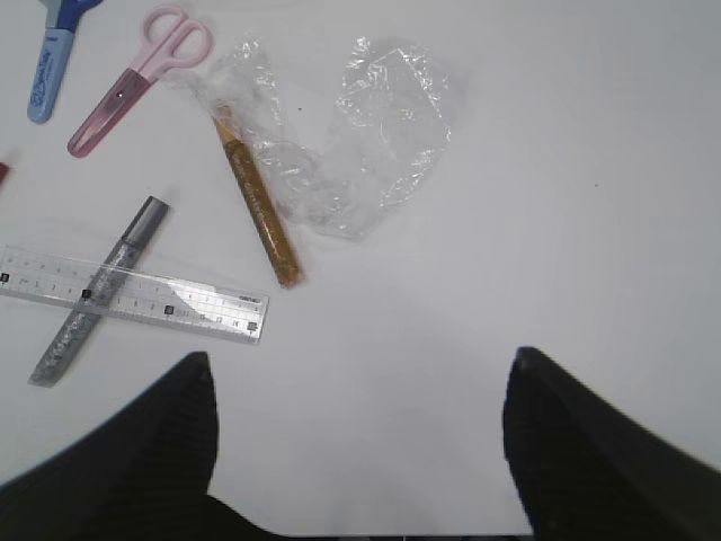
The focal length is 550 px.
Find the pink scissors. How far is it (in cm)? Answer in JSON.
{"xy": [156, 56], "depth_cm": 37.4}
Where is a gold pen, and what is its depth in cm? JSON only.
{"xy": [282, 254], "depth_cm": 32.6}
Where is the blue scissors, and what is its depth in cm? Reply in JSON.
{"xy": [59, 50], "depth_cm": 38.1}
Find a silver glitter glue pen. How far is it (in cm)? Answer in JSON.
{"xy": [106, 282], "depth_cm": 33.4}
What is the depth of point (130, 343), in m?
0.338
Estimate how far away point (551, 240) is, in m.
0.322
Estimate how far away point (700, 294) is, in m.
0.307
